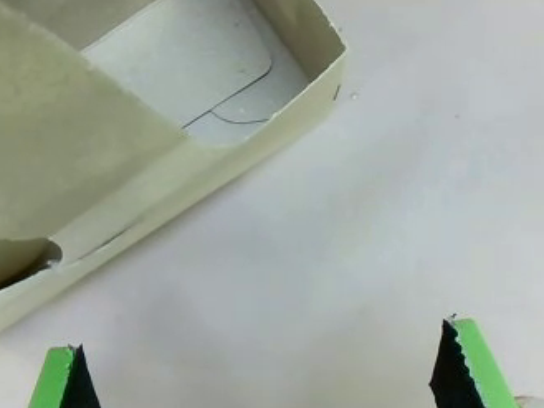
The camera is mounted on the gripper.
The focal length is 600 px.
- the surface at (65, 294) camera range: 24cm.
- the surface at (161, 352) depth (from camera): 24cm.
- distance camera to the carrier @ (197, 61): 24cm.
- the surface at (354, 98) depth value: 24cm.
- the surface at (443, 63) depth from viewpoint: 24cm.
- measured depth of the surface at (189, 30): 25cm.
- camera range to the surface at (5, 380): 24cm.
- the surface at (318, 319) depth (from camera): 24cm.
